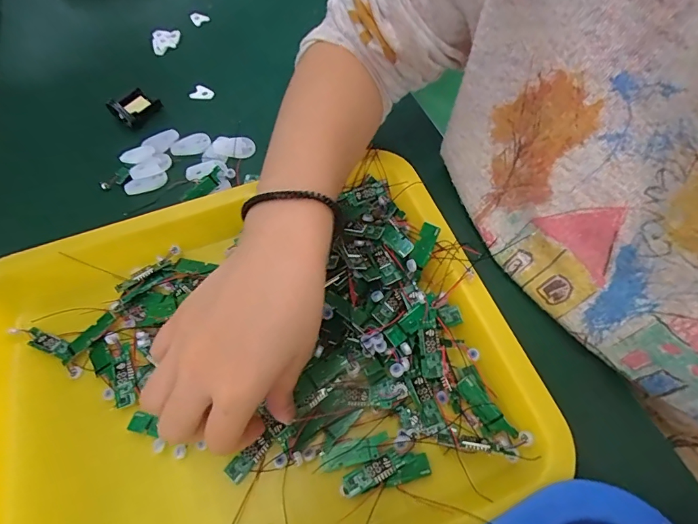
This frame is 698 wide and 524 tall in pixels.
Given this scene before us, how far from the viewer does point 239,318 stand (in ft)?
0.651

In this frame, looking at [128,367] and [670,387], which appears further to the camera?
[128,367]

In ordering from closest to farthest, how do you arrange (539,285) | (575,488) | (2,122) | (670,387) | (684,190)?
(684,190) < (575,488) < (670,387) < (539,285) < (2,122)

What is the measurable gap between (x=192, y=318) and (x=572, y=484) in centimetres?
20.4

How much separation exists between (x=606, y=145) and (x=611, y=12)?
5.9 centimetres

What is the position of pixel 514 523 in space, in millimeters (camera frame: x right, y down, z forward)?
(78, 123, 198)

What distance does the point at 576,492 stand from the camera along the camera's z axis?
20.3cm

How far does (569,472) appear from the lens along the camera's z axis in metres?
0.211

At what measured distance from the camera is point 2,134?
0.486 m

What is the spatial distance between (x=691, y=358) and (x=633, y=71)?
0.142 meters

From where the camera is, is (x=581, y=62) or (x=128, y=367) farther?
(x=128, y=367)

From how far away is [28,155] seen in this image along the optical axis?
0.504 metres

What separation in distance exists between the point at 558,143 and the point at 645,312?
0.101 m

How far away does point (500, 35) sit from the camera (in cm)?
22.8

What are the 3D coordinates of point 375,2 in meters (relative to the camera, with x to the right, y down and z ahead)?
(0.016, -0.159, 0.257)

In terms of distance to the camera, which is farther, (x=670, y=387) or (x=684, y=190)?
(x=670, y=387)

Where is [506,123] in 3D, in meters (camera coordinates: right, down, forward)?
(0.098, -0.086, 0.261)

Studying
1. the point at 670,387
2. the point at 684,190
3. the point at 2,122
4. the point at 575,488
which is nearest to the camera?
the point at 684,190

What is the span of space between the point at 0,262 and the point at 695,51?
0.410m

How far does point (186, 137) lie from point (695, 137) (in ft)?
1.207

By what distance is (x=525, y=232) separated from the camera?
0.895ft

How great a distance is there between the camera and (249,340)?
0.200 meters

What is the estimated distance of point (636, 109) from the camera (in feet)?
0.637
